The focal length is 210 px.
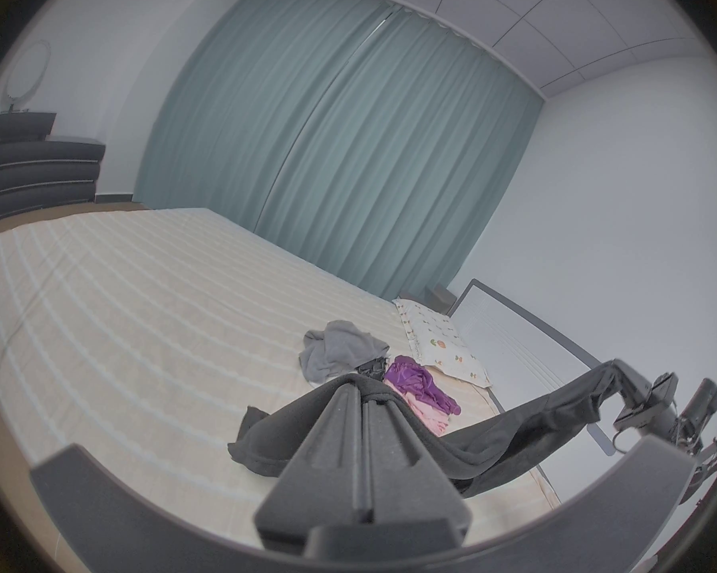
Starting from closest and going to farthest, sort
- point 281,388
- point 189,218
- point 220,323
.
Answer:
point 281,388
point 220,323
point 189,218

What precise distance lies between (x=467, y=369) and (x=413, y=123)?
172.0cm

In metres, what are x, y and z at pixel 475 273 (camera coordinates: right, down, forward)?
(0.908, -0.095, 1.464)

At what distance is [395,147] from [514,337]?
1509mm

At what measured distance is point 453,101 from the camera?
1.23 meters

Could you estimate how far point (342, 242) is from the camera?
63.64 inches

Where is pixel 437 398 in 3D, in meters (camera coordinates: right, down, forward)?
(0.230, 0.332, 0.542)

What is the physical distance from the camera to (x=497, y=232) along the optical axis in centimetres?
140.2

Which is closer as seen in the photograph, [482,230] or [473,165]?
[473,165]

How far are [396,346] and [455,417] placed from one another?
391mm

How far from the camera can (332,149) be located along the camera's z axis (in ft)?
4.53

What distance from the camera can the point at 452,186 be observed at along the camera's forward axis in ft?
4.85

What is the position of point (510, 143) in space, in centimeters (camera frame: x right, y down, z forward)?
(134.1, -126.1, 131.9)

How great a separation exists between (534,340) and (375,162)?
60.45 inches

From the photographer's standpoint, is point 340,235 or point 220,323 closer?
point 220,323

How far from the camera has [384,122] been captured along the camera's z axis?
1.31 metres

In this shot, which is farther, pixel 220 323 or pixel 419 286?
pixel 419 286

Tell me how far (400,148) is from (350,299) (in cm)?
121.4

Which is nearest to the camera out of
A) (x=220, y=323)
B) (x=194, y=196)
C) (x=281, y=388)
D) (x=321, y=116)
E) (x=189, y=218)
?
(x=281, y=388)

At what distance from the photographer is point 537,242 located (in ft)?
3.23

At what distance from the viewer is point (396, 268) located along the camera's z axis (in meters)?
1.70

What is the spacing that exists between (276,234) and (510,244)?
69.60 inches

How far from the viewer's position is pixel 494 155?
137.2 centimetres
